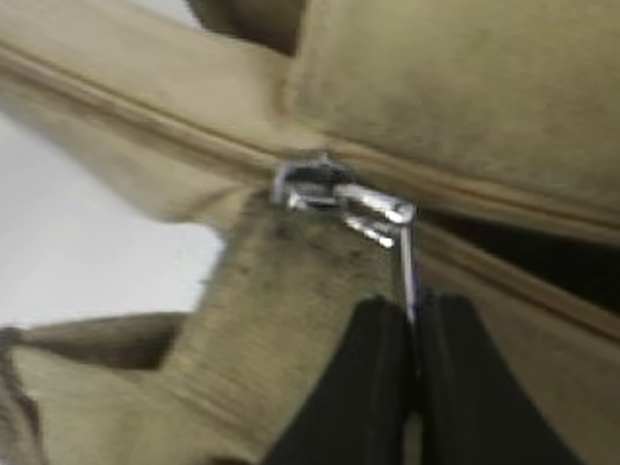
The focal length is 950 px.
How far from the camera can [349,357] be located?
0.10 meters

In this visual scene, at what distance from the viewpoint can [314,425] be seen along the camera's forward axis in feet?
0.30

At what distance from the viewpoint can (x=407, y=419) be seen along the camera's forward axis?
102 millimetres

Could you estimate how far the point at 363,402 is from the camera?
0.307ft

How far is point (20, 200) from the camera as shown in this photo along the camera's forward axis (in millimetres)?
432

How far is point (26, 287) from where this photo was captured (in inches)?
16.82

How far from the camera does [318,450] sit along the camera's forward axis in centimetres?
8.6

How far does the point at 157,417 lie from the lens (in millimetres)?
161
